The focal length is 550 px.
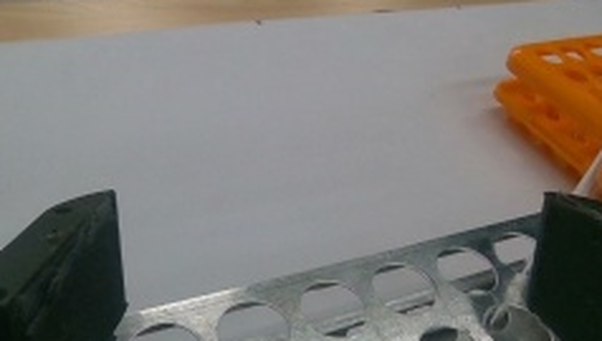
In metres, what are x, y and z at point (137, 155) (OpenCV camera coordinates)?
(-0.087, -0.008, 0.289)

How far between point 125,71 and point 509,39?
0.321m

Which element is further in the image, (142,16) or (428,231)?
(142,16)

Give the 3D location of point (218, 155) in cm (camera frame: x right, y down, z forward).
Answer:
(-4.5, -0.8, 30.0)

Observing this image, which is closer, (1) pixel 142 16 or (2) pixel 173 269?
(2) pixel 173 269

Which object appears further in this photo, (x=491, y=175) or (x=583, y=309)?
(x=491, y=175)

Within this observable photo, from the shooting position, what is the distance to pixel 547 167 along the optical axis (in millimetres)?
346

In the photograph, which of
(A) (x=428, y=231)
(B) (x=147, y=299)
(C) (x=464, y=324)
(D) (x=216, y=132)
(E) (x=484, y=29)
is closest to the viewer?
(C) (x=464, y=324)

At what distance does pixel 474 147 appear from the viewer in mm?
349

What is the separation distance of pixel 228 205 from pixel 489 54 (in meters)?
0.282

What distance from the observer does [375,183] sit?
0.306 meters

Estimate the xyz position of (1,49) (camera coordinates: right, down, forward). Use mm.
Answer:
(-192, -78, 344)

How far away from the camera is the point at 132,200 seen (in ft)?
0.864

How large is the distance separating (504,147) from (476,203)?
64mm

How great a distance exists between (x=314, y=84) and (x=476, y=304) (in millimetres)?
241

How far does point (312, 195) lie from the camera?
0.288 meters

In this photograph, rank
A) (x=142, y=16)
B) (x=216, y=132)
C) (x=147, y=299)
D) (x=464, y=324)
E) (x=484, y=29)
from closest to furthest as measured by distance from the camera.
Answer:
(x=464, y=324), (x=147, y=299), (x=216, y=132), (x=142, y=16), (x=484, y=29)

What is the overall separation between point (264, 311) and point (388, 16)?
385 millimetres

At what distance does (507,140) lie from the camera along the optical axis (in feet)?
1.187

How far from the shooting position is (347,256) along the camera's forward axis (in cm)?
26.0

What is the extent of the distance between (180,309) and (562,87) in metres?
0.275

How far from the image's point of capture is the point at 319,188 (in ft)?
0.964

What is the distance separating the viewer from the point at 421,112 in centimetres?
37.1
